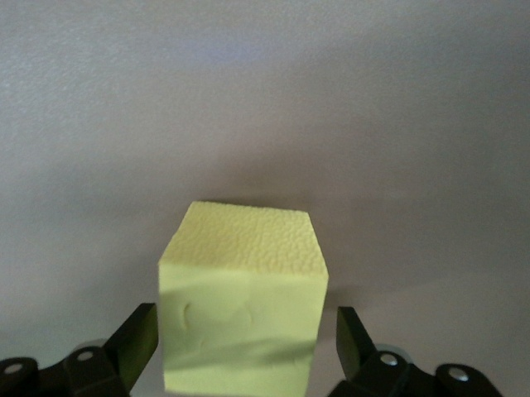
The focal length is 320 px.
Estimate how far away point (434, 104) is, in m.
0.144
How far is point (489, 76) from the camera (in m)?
0.140
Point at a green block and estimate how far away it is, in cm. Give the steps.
Pixel: (243, 273)
Opposite edges: (161, 296), (322, 303)
Apparent span = √((322 − 161)² + (303 − 296)²) = 161 px
Physical span ≈ 5.7 cm
Distance from the camera = focal length × physical span / apparent span = 320 × 5.7 / 161 = 11.3 cm
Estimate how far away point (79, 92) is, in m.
0.139
